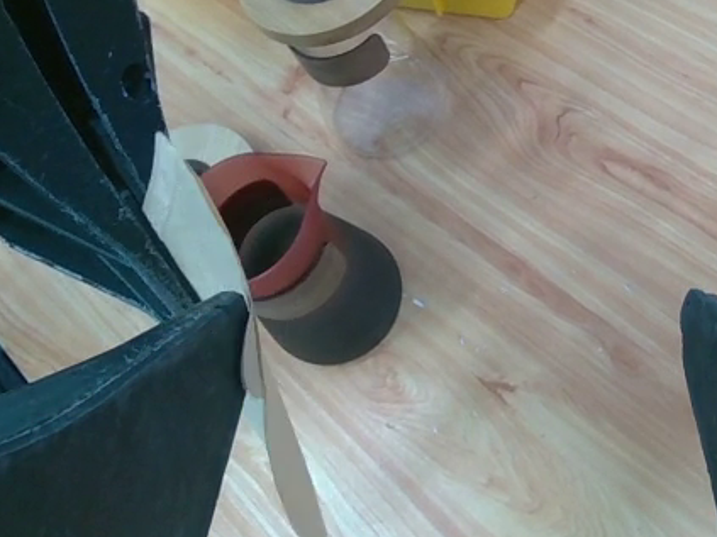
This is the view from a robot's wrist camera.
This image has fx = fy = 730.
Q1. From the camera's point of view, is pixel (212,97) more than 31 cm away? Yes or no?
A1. Yes

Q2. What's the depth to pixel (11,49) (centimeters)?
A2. 15.9

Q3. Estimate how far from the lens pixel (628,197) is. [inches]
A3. 17.1

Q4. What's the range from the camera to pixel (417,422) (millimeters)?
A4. 434

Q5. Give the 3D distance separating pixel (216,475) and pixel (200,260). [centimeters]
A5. 7.4

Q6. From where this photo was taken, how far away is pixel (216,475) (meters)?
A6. 0.136

